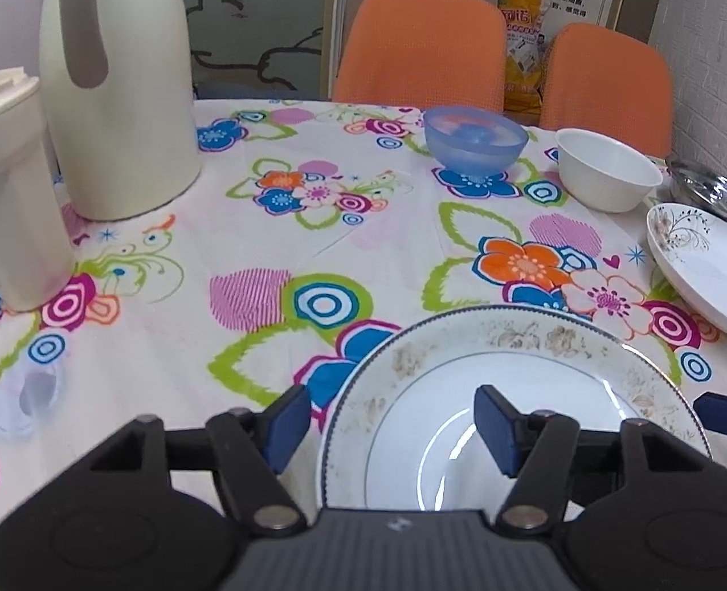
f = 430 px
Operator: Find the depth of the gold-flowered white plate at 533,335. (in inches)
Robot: Roughly 7.4 inches from the viewpoint.
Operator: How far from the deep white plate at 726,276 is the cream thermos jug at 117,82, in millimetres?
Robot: approx 539 millimetres
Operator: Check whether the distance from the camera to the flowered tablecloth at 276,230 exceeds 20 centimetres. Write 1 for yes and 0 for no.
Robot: 1
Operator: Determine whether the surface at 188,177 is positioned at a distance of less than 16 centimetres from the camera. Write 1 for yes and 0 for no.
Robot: 0
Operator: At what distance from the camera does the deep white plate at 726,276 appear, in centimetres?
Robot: Approximately 29.4 centimetres.
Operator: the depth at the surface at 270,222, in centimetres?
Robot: I'd say 30.6 centimetres.
